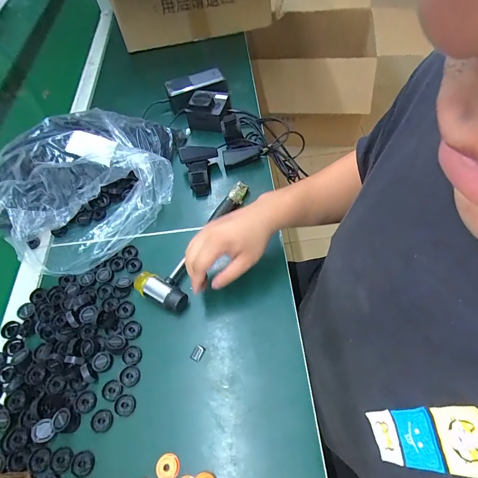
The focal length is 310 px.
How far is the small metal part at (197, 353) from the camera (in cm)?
41.8
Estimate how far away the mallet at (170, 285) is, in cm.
49.9
